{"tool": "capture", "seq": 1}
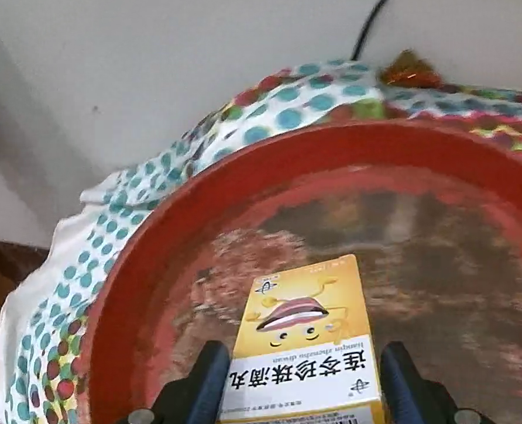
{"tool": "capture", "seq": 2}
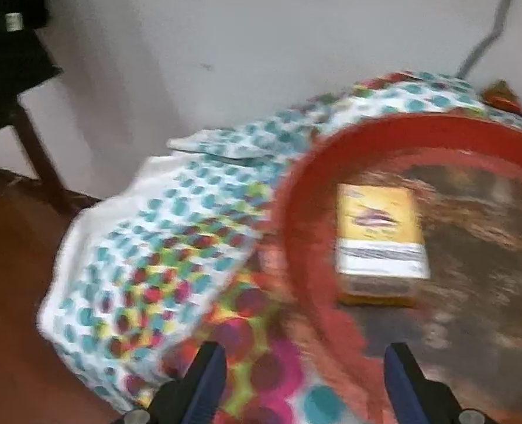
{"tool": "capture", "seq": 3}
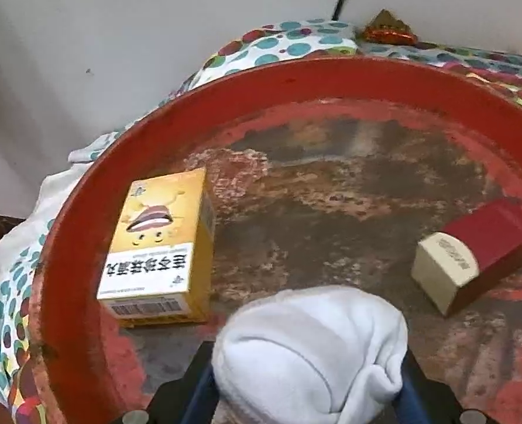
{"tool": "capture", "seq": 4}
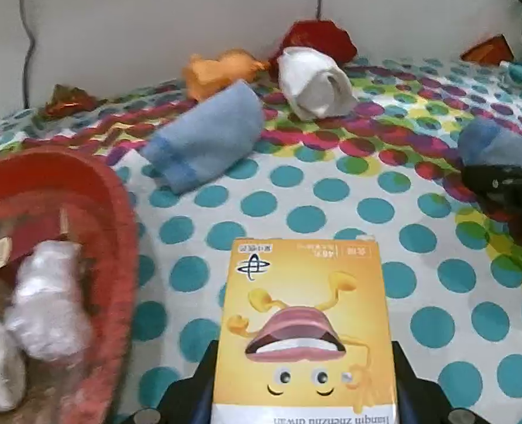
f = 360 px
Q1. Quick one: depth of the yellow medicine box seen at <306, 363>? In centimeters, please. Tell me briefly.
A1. 8.9 cm, roughly.

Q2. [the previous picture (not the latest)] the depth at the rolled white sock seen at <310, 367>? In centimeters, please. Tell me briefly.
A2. Somewhere near 8.8 cm.

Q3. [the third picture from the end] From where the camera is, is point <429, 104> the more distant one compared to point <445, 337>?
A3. Yep.

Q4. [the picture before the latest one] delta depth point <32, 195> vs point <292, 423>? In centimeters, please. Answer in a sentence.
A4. It's 94.4 cm farther away.

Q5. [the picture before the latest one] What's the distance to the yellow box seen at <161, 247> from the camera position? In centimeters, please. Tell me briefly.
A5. About 17.4 cm.

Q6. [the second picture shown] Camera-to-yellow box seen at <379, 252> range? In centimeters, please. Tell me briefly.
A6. Maybe 20.8 cm.

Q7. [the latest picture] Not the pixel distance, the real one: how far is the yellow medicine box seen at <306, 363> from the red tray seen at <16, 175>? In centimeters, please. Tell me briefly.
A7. Estimated: 30.9 cm.

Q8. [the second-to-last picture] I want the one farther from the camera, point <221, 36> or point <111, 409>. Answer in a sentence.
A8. Point <221, 36> is further.

